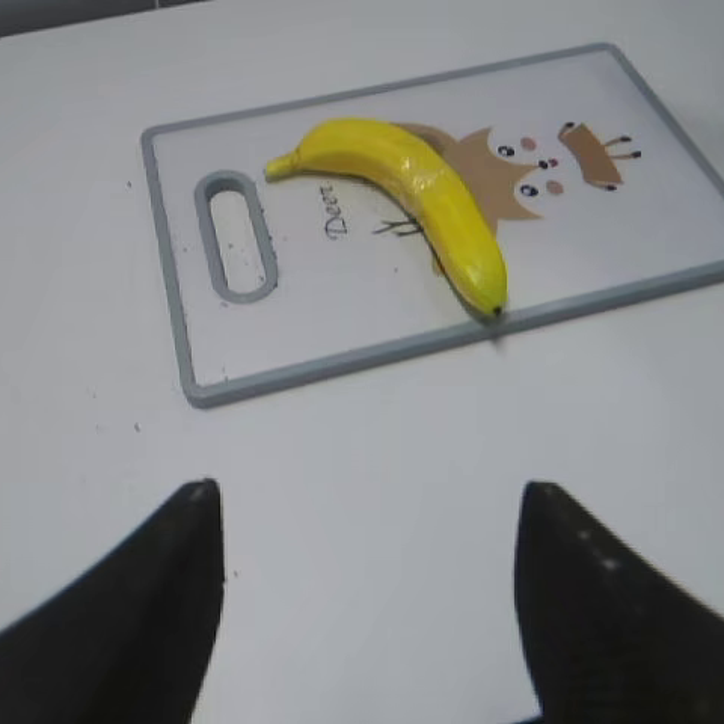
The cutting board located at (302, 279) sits 44 centimetres from the camera.
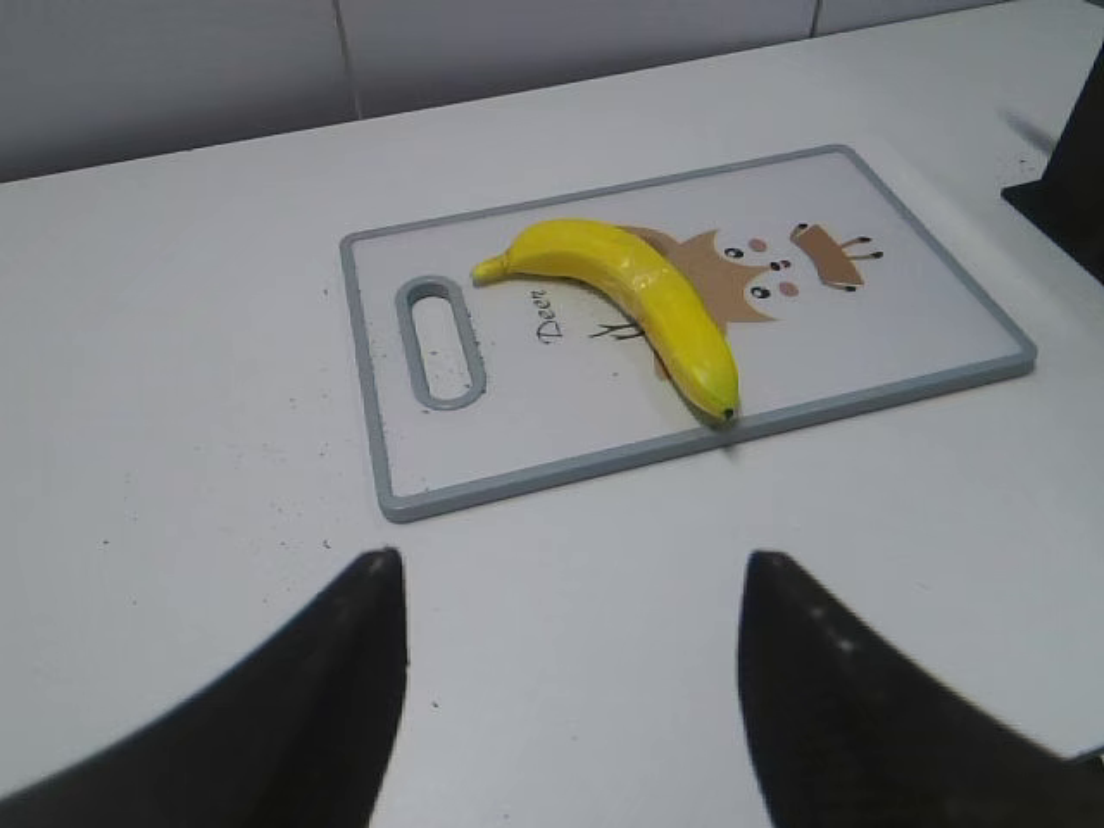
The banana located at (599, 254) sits 48 centimetres from the camera.
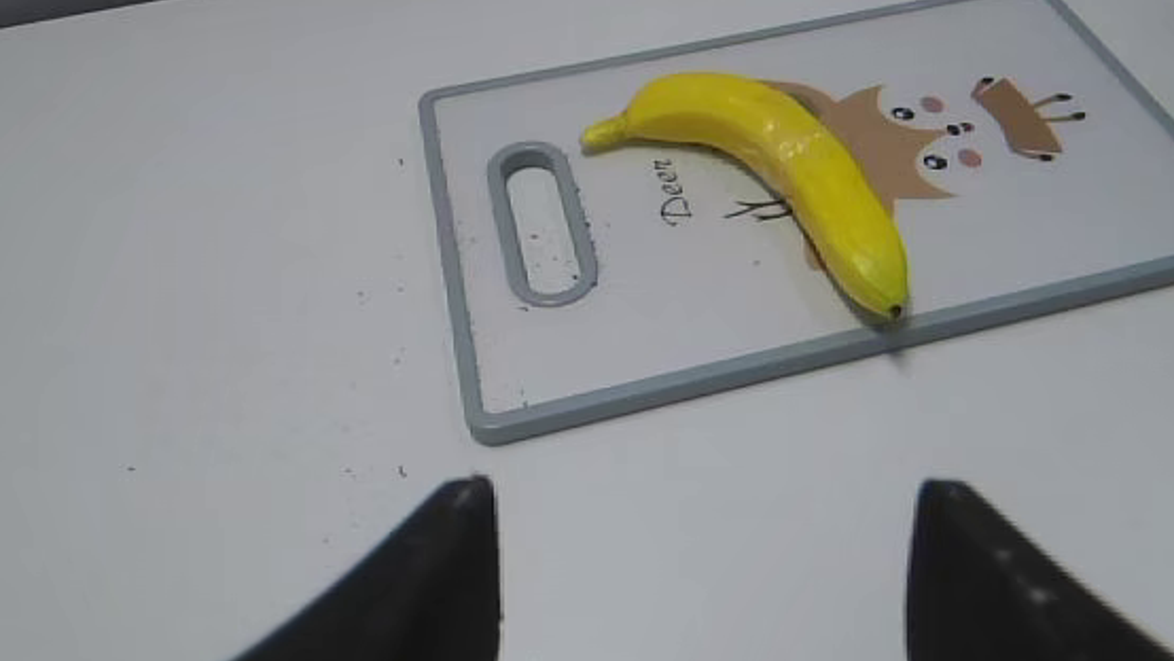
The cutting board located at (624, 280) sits 46 centimetres from the camera.
